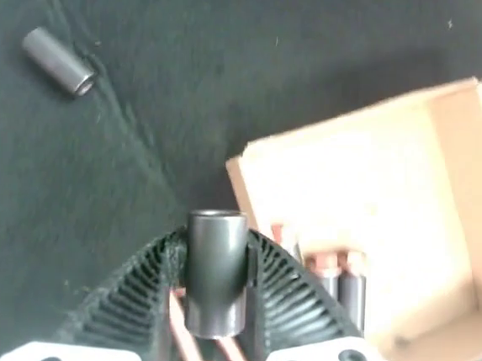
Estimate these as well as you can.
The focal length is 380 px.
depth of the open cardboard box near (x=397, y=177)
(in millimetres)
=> 277 millimetres.
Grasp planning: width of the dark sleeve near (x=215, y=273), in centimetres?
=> 2.0 centimetres.
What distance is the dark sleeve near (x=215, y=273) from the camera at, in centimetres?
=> 11.9 centimetres.
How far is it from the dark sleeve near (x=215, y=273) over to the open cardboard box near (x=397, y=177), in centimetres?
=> 20.6 centimetres.
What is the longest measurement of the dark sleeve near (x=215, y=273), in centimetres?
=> 4.1 centimetres.
